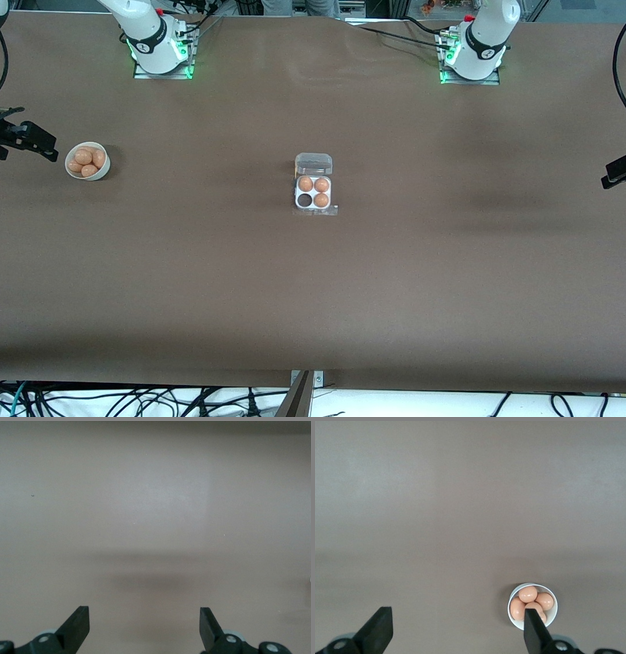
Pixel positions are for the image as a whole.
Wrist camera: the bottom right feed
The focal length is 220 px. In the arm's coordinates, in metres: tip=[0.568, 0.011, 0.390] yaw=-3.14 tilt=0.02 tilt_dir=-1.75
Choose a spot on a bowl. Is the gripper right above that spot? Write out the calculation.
Bowl: at (510, 611)
Going straight down, the gripper lands at: (468, 541)
Gap right in the picture ≈ 0.099 m
Gap up in the picture ≈ -0.164 m
Picture right, in the arm's axes = (cos(yaw), sin(yaw)) = (cos(-3.14), sin(-3.14)) = (-1.000, -0.002)
Picture up, in the arm's axes = (-sin(yaw), cos(yaw)) = (0.002, -1.000)
Move = gap right · picture right + gap up · picture up = 0.099 · (-1.000, -0.002) + (-0.164) · (0.002, -1.000) = (-0.099, 0.164) m
Goal = tip + move = (0.568, 0.011) + (-0.099, 0.164) = (0.469, 0.175) m
Length of the move = √((-0.099)² + 0.164²) = 0.192 m
Lined up (within 0.02 m)? 0.192 ≥ 0.02, so no
